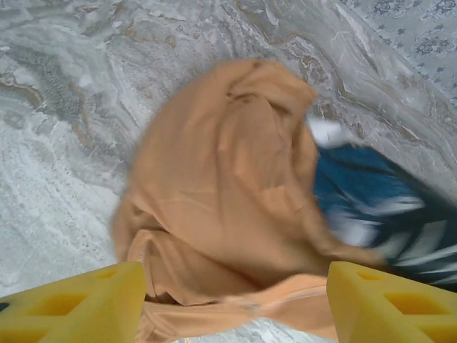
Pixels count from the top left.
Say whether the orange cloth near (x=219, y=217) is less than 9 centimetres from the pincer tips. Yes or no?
no
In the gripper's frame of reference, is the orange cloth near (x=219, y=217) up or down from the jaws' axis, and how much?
10.6 centimetres down
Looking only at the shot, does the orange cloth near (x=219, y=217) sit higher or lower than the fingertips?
higher
